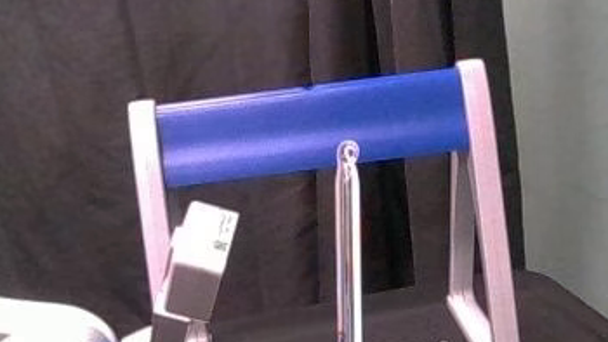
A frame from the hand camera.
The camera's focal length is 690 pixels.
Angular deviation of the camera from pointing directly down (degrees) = 75
